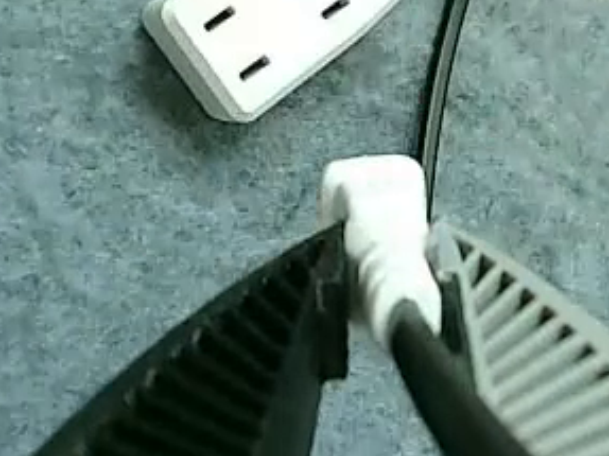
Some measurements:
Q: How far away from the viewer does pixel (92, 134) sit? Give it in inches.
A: It's roughly 7.9 in from the lens.
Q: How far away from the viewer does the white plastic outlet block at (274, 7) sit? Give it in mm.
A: 191 mm from the camera.
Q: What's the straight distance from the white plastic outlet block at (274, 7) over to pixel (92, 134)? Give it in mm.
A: Close to 46 mm.
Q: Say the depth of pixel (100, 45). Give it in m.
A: Estimated at 0.200 m.
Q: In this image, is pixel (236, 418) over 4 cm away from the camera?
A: yes
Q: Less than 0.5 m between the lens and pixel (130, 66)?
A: yes
